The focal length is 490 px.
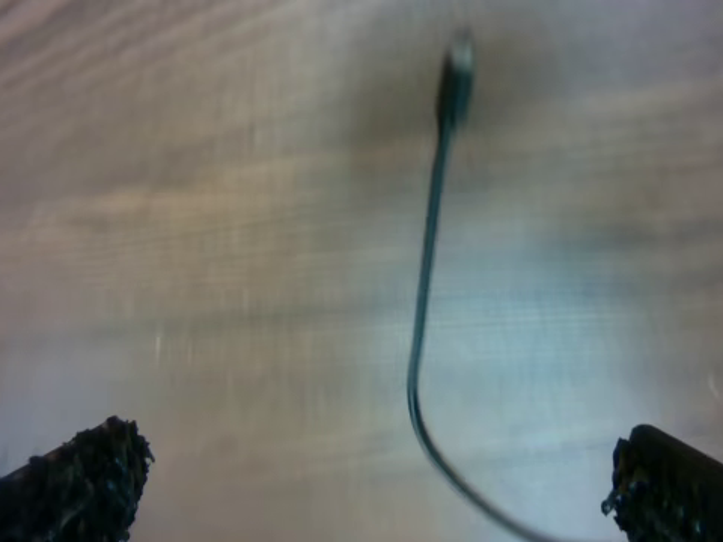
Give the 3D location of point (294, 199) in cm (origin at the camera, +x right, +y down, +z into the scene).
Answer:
(-3.0, -3.2, 22.3)

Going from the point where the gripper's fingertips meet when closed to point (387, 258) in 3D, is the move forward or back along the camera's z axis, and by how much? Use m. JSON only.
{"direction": "forward", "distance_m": 0.131}

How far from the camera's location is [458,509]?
294mm

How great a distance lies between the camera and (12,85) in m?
0.227

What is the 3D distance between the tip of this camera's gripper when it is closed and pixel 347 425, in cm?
19.4

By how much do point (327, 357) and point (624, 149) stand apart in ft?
0.559

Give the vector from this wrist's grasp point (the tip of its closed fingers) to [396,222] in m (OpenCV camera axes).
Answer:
(0.011, -0.056, 0.122)

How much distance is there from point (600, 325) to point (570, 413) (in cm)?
5.4

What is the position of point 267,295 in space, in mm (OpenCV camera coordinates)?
(-47, 13, 251)

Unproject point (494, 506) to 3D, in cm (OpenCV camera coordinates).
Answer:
(8.0, 14.1, 28.6)

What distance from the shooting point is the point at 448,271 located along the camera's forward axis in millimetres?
222

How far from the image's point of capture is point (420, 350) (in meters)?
0.246

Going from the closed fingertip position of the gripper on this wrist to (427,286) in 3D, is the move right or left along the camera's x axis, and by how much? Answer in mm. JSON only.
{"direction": "right", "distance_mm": 26}

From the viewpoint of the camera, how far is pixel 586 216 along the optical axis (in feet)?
0.645

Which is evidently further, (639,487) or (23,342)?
(23,342)

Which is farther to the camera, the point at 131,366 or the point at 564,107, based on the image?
the point at 131,366

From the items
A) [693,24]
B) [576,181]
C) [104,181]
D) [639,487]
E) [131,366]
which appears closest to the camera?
[639,487]

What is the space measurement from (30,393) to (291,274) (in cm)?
21.6

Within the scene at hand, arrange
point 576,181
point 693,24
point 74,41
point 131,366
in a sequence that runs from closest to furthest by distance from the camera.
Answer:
point 693,24
point 576,181
point 74,41
point 131,366

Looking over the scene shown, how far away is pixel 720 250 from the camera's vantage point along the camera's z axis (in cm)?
19.1

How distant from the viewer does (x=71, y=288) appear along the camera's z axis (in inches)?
10.94

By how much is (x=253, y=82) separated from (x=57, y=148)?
0.353 ft

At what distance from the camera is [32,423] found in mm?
344

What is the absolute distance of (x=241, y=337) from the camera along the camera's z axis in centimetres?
26.8

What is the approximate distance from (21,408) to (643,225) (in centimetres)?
38.8

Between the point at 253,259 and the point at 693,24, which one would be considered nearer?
the point at 693,24

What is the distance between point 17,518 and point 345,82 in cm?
17.1
